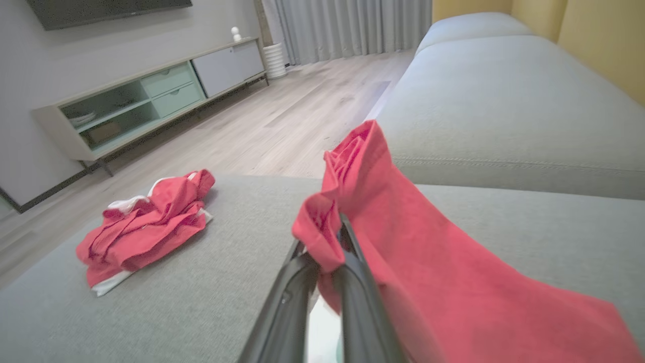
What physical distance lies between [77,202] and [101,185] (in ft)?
0.538

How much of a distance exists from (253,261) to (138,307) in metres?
0.126

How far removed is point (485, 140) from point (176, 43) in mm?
2705

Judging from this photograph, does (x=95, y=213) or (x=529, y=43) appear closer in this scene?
(x=529, y=43)

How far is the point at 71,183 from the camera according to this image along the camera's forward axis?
5.479ft

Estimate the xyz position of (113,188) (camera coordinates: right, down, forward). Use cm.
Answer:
(-126.5, -8.1, 146.6)

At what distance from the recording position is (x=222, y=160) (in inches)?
57.53

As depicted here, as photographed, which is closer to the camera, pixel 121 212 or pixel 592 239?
pixel 592 239

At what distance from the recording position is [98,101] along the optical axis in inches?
65.07

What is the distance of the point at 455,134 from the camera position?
459 millimetres

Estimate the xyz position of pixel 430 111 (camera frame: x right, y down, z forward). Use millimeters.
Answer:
(235, -196, 536)

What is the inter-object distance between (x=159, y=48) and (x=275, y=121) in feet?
4.231

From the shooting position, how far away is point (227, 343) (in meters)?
0.204

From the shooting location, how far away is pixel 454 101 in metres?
0.544

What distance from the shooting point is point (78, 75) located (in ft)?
5.260

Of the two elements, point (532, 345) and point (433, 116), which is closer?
point (532, 345)

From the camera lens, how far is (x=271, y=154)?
1.382 metres
